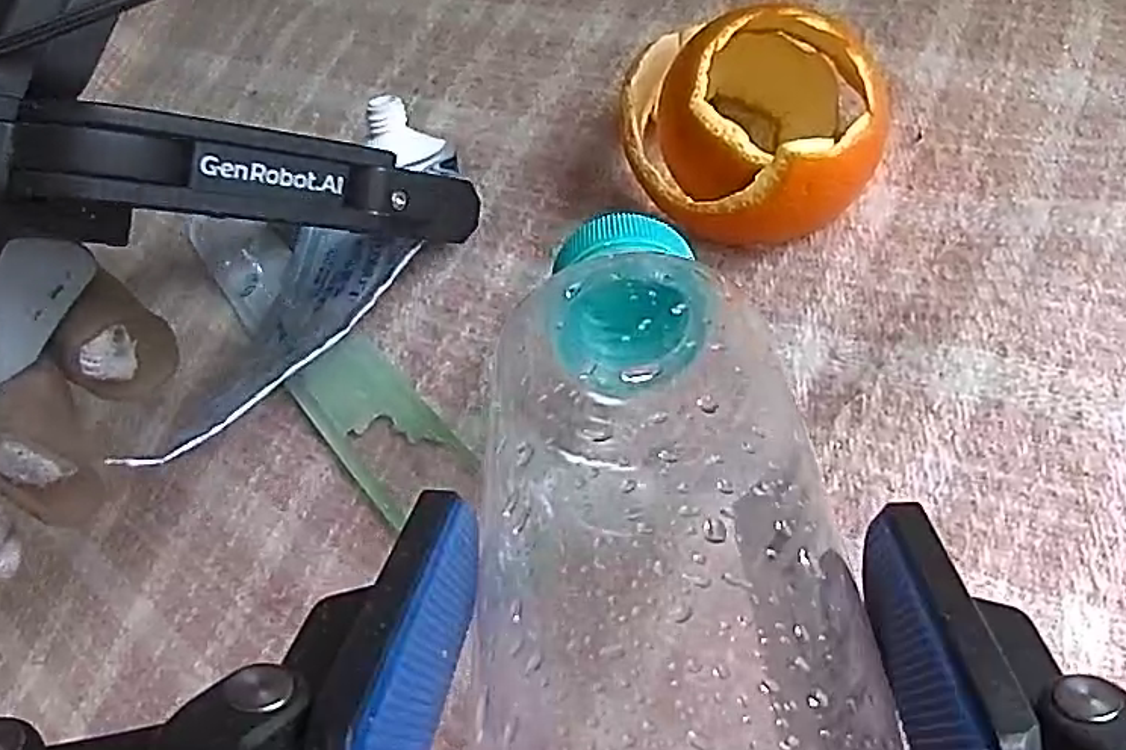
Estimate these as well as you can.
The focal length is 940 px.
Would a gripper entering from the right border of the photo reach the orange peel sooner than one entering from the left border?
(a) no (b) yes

b

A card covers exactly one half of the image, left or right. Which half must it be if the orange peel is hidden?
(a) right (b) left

a

